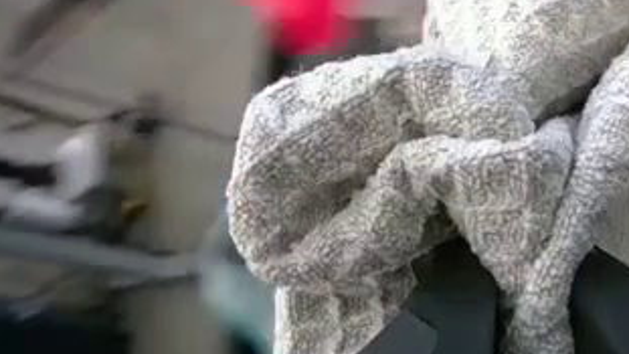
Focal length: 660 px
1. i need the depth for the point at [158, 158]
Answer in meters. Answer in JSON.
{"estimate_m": 2.985}
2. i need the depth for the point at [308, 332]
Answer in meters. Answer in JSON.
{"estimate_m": 0.105}
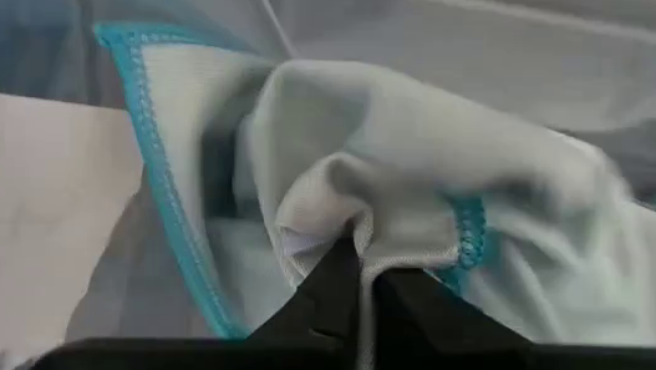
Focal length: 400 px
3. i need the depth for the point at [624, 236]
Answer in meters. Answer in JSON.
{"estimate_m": 0.128}
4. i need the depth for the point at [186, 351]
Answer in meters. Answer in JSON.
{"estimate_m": 0.034}
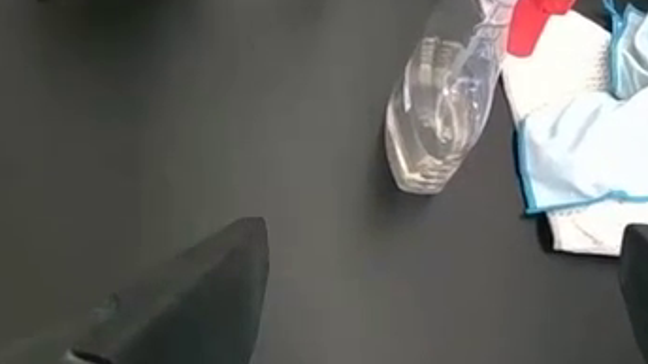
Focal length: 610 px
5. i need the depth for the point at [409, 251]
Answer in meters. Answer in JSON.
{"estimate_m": 0.481}
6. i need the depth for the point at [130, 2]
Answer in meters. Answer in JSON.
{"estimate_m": 0.536}
